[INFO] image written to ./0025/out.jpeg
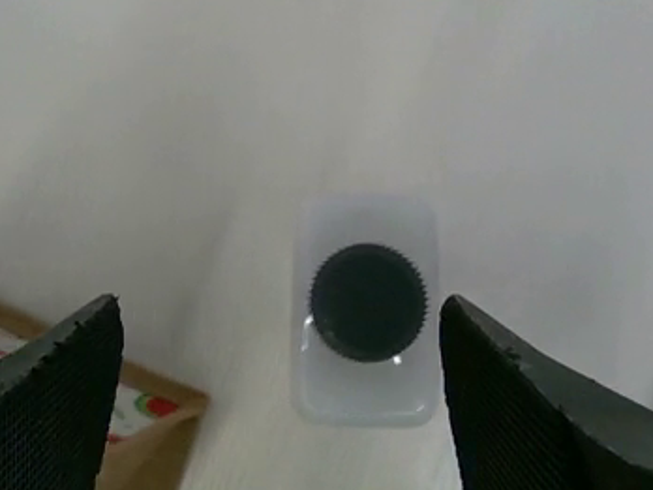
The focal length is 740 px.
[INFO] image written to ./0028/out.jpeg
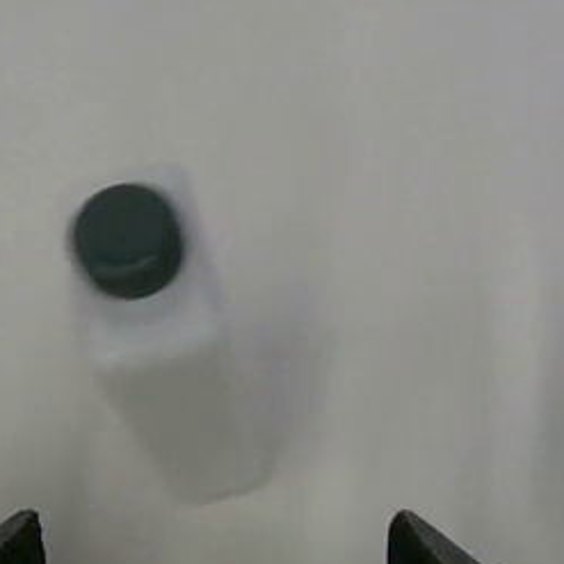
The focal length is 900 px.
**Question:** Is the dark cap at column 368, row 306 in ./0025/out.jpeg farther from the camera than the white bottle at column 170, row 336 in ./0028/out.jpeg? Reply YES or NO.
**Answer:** NO

